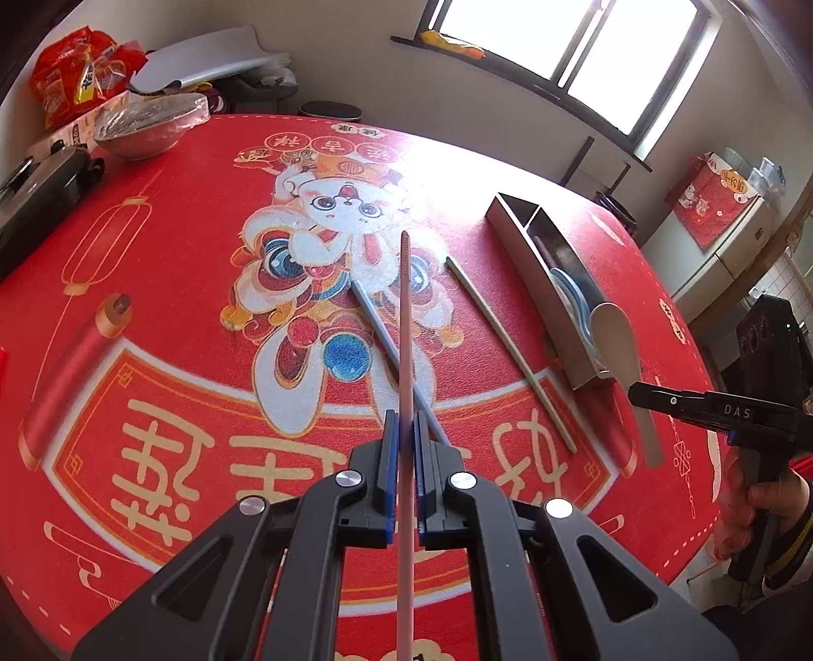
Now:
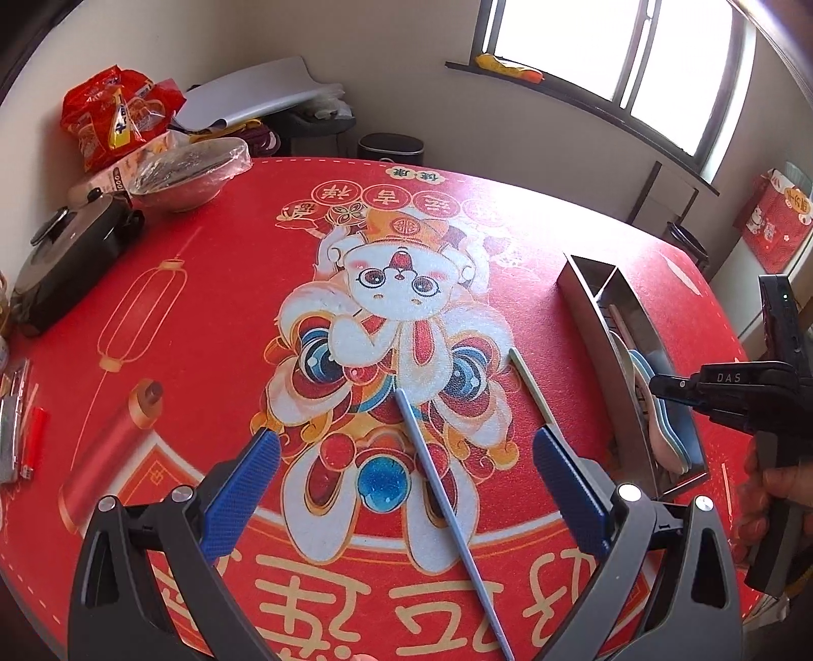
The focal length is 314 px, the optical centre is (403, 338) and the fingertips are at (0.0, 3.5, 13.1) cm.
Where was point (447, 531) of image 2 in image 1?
[410, 394]
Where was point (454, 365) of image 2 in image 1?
[400, 266]
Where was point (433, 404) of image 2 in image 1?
[384, 294]
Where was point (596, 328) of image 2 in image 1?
[522, 246]
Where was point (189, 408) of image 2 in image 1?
[159, 310]
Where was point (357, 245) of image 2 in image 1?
[309, 179]
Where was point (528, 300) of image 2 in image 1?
[460, 226]
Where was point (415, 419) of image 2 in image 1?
[370, 303]
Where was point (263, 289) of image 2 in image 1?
[225, 213]
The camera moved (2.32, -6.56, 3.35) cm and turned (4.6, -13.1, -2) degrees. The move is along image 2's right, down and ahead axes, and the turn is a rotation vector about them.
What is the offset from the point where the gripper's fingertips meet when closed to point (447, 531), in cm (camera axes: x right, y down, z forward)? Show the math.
Same point in image 1: (410, 394)
Lens distortion: too large to triangulate
Depth by eye ≈ 17.6 cm
Right of the camera ≈ 2.9 cm
Down from the camera ≈ 12.6 cm
From the fingertips = (right, down, depth) - fingertips = (2.9, 12.6, 17.6) - (0.0, 3.5, 13.1) = (2.9, 9.1, 4.5) cm
Would closing now pinch that exact spot? no
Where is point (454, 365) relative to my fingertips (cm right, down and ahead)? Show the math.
Same point in image 1: (400, 266)
Lens distortion: small
With the camera's turn undone = (400, 266) rotated by (-4.6, 13.1, 2) degrees = (475, 292)
Parallax in y = 292 - 365 = -73 px
Pixels from centre = 292 - 338 = -46 px
Depth = (focal length * move down - pixels from centre * move ahead) / parallax = (314 * (-6.56) - (-46) * 3.35) / (-73) = (-2059.84 - (-154.1)) / (-73) = -1905.74 / (-73) = 26.1 cm
Right of the camera = (x - centre x) * depth / focal length = (454 - 403) * 26.1 / 314 = 4.2 cm
Down from the camera = (y - centre y) * depth / focal length = (365 - 338) * 26.1 / 314 = 2.2 cm
From the fingertips = (right, down, depth) - fingertips = (4.2, 2.2, 26.1) - (0.0, 3.5, 13.1) = (4.2, -1.3, 13.0) cm
Would closing now pinch that exact spot? no
